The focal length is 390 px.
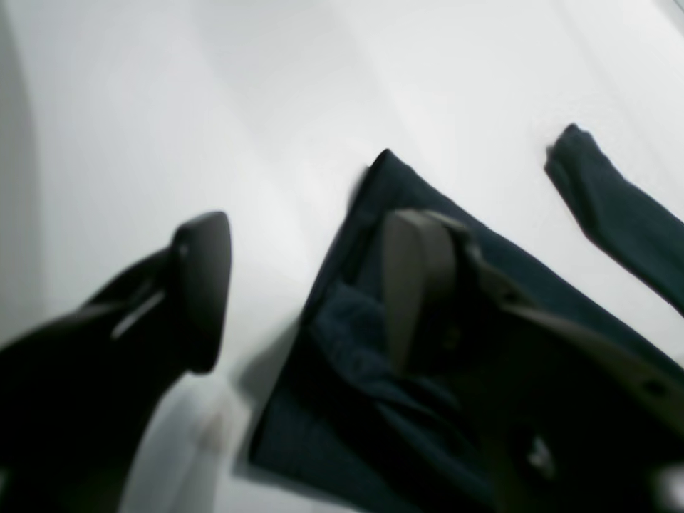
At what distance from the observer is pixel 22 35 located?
169 millimetres

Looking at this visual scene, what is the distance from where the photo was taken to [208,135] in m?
0.19

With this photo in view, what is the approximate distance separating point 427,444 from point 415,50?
0.814 feet

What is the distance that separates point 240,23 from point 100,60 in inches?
3.19

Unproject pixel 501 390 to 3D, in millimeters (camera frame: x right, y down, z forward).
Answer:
(31, 27, 79)

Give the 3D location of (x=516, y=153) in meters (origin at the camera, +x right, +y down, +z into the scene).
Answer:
(0.125, -0.074, 0.290)

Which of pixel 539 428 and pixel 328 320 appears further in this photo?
pixel 328 320

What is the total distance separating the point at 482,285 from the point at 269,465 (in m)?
0.13

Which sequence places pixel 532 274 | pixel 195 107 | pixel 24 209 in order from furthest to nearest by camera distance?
pixel 532 274, pixel 195 107, pixel 24 209

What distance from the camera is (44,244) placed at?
0.15 meters

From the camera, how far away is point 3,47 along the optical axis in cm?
16.5

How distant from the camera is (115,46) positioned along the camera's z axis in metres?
0.19

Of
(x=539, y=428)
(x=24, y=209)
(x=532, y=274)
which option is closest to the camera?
(x=539, y=428)

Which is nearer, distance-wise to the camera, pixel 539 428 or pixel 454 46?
pixel 539 428

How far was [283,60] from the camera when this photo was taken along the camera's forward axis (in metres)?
0.23

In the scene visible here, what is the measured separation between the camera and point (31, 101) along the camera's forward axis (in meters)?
0.16

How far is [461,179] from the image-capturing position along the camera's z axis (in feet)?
0.85

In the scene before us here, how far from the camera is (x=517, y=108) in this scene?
304 millimetres

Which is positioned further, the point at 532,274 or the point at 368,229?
the point at 532,274

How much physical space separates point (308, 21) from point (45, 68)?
0.15 meters

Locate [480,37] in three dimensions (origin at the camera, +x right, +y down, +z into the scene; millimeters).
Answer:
(106, -169, 308)

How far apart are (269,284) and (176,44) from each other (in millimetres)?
138

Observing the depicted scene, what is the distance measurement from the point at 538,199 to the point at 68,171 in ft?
0.95
